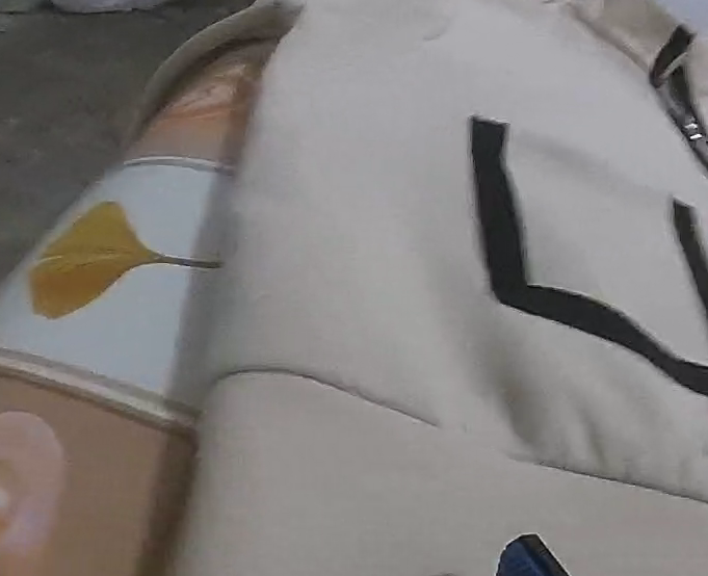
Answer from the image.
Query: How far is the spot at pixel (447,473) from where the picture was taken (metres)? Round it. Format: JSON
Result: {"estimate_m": 0.14}
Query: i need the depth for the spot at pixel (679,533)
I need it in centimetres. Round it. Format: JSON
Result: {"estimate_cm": 15}
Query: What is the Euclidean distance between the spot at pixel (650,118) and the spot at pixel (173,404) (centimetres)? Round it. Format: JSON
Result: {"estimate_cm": 33}
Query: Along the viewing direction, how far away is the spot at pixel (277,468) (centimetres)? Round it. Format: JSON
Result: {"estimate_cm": 12}
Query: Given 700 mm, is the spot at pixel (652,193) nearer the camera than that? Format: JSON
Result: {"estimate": true}
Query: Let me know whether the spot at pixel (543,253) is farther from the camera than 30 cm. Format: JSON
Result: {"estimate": false}
